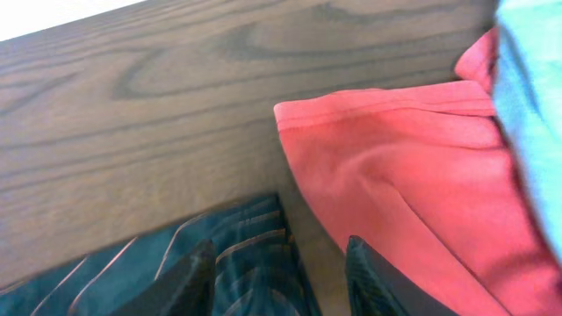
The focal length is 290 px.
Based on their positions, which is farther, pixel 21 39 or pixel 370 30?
pixel 21 39

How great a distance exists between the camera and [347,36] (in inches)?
8.09

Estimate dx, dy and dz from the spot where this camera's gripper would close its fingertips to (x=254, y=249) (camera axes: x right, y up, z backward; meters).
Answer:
(-0.013, -0.017, -0.063)

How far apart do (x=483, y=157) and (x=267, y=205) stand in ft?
0.404

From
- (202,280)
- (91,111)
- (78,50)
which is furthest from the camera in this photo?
(78,50)

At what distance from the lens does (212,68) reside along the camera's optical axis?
211mm

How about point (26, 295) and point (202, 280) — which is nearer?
point (202, 280)

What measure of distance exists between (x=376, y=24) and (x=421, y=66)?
0.047 m

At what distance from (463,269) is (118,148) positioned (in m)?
0.216

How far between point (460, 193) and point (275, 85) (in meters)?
0.130

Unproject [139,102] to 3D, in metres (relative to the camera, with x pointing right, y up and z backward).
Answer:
(-0.102, 0.040, -0.208)

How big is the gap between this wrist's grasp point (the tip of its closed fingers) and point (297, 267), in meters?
0.063

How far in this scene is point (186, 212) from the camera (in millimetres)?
173

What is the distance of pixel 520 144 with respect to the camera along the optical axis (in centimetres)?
14.4

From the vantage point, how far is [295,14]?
22.0 centimetres

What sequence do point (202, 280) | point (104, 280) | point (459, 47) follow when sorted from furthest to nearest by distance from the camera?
1. point (459, 47)
2. point (104, 280)
3. point (202, 280)

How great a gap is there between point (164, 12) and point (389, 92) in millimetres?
195

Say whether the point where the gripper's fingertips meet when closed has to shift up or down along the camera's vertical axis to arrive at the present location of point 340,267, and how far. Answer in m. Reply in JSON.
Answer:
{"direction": "down", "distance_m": 0.024}

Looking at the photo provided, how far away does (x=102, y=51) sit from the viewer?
232 millimetres

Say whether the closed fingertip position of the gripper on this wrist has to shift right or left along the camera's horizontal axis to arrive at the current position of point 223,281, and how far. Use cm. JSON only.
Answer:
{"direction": "left", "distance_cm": 3.0}

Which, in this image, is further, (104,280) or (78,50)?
(78,50)

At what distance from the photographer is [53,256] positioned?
17.4 centimetres

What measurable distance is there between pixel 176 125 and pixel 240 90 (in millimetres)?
51

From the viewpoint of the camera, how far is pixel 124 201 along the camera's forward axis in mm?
181

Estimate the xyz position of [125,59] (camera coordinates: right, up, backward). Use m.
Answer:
(-0.122, 0.078, -0.226)

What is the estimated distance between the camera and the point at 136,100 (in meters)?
0.209

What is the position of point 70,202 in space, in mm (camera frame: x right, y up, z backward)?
(-137, -30, -186)
